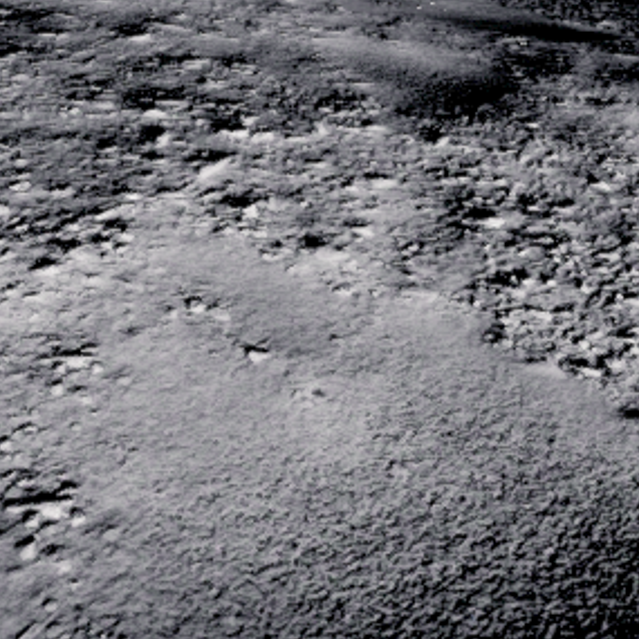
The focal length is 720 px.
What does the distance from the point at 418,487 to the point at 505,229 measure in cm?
115

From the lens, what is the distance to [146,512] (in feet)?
3.93

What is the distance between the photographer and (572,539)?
54.0 inches

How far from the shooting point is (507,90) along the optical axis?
3.42 m

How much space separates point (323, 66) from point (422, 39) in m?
0.91

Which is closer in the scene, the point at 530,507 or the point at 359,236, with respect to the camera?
the point at 530,507

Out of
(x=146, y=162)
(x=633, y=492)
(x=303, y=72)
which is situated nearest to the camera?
(x=633, y=492)

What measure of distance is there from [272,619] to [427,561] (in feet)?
1.01

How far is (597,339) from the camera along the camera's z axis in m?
1.92

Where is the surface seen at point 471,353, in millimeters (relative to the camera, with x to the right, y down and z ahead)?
(355, 86, 1760)

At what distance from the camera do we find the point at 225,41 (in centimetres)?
334

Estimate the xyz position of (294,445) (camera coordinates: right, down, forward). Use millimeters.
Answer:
(-54, 250, 1398)

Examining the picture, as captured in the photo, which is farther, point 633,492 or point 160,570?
point 633,492

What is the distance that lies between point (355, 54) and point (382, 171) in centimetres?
130

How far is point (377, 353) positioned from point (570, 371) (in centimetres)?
48

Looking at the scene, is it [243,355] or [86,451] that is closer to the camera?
[86,451]

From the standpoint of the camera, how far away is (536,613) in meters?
1.22

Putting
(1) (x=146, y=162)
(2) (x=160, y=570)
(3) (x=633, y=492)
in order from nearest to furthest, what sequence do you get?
(2) (x=160, y=570) → (3) (x=633, y=492) → (1) (x=146, y=162)

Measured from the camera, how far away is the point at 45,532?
1.12m

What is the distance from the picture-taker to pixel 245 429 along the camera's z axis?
1.40m

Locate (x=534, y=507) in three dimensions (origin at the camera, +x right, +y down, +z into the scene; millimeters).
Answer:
(408, 368, 1413)

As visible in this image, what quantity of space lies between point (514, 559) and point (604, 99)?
2.83 m

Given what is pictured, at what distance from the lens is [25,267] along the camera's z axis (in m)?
1.64
